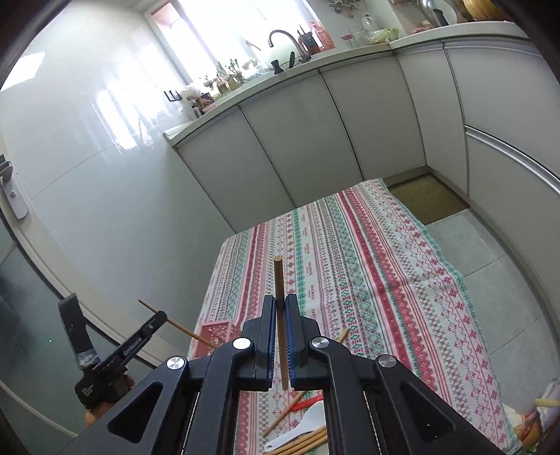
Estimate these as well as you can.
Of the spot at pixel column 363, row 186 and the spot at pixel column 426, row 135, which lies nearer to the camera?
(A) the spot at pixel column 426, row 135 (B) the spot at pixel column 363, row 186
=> (B)
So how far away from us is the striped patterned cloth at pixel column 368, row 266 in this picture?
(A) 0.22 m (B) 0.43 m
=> (B)
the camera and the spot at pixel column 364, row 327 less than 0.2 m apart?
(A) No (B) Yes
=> (A)
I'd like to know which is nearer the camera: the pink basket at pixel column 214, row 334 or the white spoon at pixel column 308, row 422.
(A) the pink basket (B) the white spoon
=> (B)
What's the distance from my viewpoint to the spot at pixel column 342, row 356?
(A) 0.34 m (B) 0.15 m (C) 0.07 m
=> (C)
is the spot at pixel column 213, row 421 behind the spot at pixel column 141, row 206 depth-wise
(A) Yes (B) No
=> (B)
